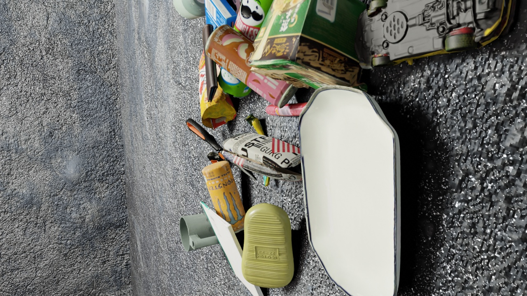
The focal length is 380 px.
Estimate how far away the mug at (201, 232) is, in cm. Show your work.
Edges: (191, 214), (201, 247)
Actual size ≈ 8.2 cm
Apparent size = √((201 − 191)² + (247 − 214)²) = 34 px
Distance = focal length × actual size / apparent size = 380 × 8.2 / 34 = 91.6 cm
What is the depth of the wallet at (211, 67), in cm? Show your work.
Edges: (206, 24), (212, 99)
Actual size ≈ 14.4 cm
Apparent size = √((212 − 206)² + (99 − 24)²) = 75 px
Distance = focal length × actual size / apparent size = 380 × 14.4 / 75 = 73.0 cm
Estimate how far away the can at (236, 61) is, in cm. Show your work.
Edges: (210, 34), (293, 95)
Actual size ≈ 15.6 cm
Apparent size = √((293 − 210)² + (95 − 34)²) = 103 px
Distance = focal length × actual size / apparent size = 380 × 15.6 / 103 = 57.6 cm
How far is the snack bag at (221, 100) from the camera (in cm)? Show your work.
Edges: (202, 52), (233, 119)
Actual size ≈ 16.5 cm
Apparent size = √((233 − 202)² + (119 − 52)²) = 74 px
Distance = focal length × actual size / apparent size = 380 × 16.5 / 74 = 84.7 cm
